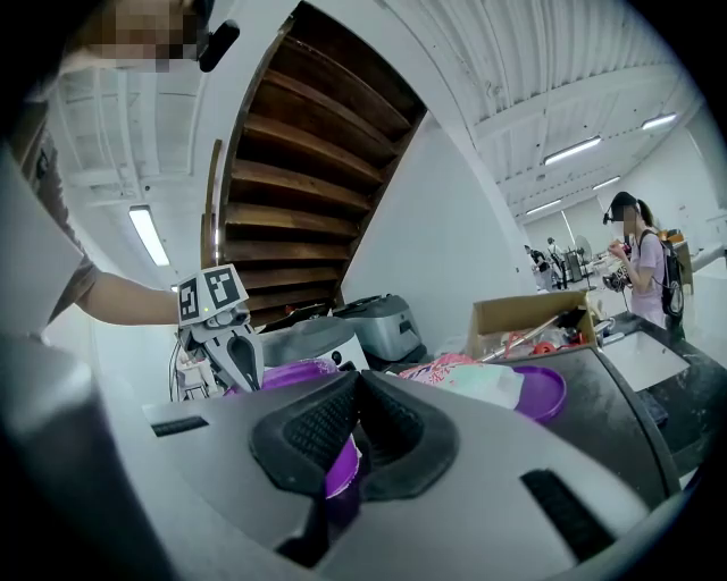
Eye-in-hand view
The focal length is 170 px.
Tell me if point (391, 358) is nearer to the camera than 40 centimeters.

Nope

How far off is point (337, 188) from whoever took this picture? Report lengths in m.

1.266 meters

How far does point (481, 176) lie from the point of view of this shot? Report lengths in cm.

109.2 centimeters

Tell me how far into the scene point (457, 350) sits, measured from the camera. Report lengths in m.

0.901 meters

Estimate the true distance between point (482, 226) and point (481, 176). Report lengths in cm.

48.9 centimeters

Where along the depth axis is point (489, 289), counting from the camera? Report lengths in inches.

42.1 inches

